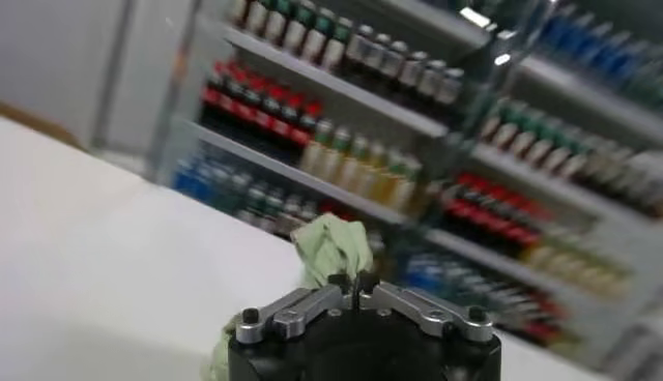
Prompt: I'd like the distance from the camera to the point at column 587, row 71. Measure in cm. Say it as you would aloud.
Response: One hundred nineteen centimetres

Prompt: depth of the point at column 587, row 298
Measure in cm. Say it as you would aloud.
Response: One hundred thirty-seven centimetres

Prompt: What's the depth to the point at column 102, row 117? Measure in cm. Say it as you would aloud.
Response: One hundred eighty-four centimetres

Prompt: Let me know whether the point at column 269, row 119 is farther from the camera than 200 centimetres. Return a boolean.
Response: False

Prompt: In this picture, how far from the camera is the point at column 412, row 214? Measure in cm. Say it as you would aloud.
Response: One hundred twenty-four centimetres

